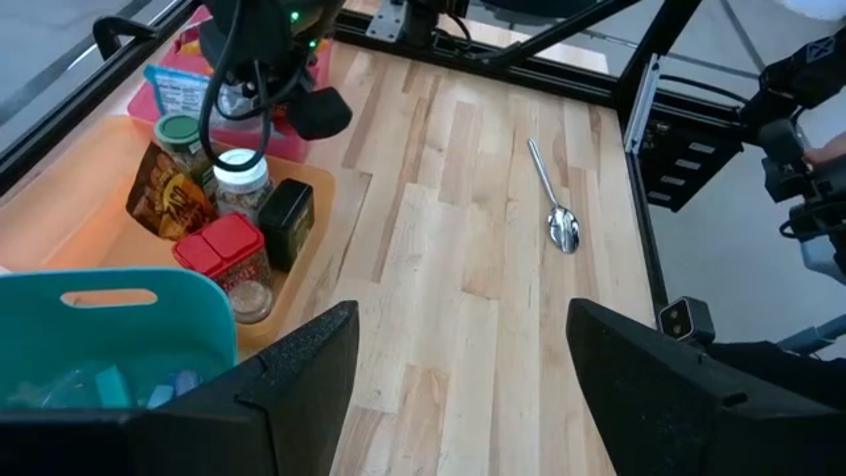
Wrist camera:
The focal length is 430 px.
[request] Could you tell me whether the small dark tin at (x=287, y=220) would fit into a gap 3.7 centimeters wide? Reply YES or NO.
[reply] NO
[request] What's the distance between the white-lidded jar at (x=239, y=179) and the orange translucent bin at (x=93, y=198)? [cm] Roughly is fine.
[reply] 21
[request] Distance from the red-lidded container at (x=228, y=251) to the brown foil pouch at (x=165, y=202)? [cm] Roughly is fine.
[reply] 8
